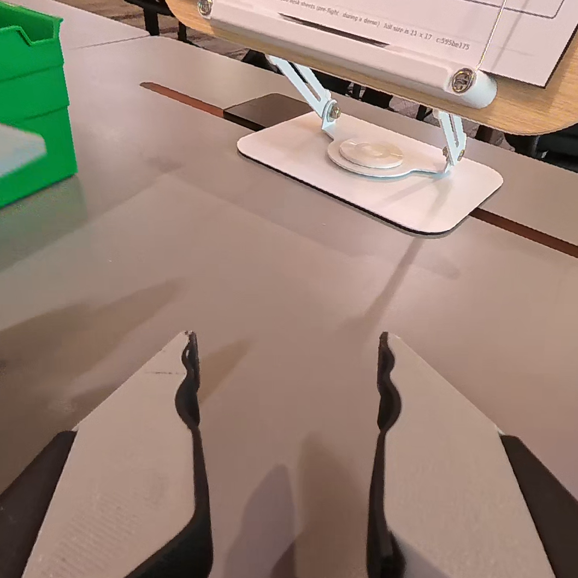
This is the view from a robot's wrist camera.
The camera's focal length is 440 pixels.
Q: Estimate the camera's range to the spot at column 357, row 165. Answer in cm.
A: It's 43.5 cm away.
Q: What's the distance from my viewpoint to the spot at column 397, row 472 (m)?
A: Roughly 0.077 m.
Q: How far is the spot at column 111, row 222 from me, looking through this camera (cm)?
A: Approximately 34.0 cm.
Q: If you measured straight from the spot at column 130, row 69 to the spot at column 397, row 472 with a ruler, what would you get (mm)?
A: Somewhere around 659 mm.
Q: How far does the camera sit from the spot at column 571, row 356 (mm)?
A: It's 267 mm away.
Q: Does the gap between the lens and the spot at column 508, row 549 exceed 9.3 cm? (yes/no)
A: No
